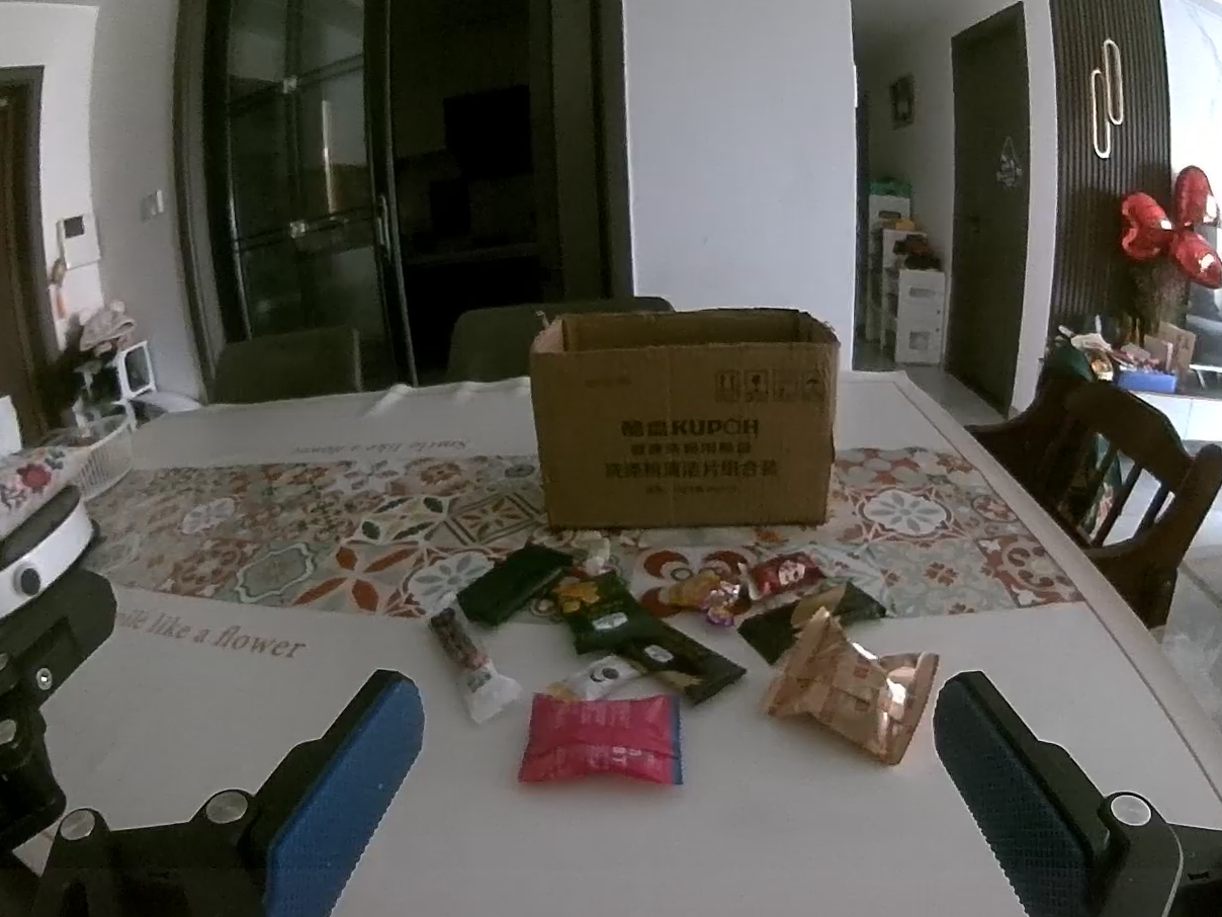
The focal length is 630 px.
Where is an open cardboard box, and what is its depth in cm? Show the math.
Location: (684, 418)
Endpoints: (534, 422), (835, 416)
Span in pixels = sqrt((835 - 534)^2 + (422 - 416)^2) = 301 px
True span: about 22.8 cm
Depth = focal length * true span / span in pixels = 630 * 22.8 / 301 = 47.7 cm
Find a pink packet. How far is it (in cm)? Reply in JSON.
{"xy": [599, 739], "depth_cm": 28.7}
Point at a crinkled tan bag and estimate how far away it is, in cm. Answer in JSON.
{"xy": [847, 688], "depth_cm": 29.9}
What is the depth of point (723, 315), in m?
0.566
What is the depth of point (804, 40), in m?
1.291
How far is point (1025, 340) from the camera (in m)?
2.544
